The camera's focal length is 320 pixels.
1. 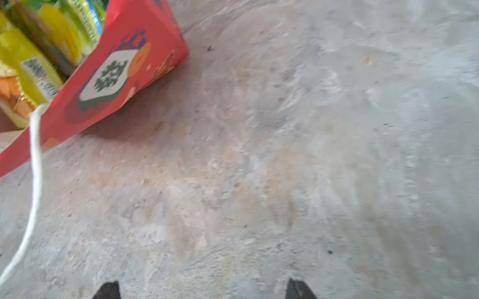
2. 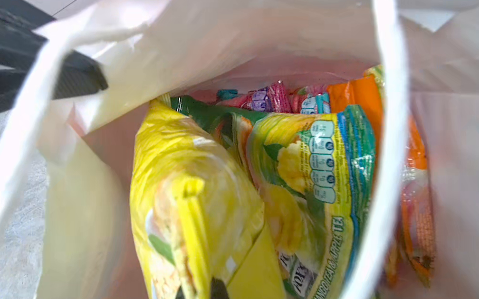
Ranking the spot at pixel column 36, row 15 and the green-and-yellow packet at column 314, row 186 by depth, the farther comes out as the green-and-yellow packet at column 314, row 186.
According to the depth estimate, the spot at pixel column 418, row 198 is 21.3 centimetres from the camera.
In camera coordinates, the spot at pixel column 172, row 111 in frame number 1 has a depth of 34.7 centimetres.
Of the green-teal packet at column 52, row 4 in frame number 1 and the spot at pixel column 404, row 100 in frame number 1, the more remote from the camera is the spot at pixel column 404, row 100 in frame number 1.
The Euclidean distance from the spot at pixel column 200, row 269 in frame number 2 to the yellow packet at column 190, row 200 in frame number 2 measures 1.6 centimetres.
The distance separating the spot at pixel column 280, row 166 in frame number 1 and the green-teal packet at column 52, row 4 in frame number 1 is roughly 22.6 centimetres.
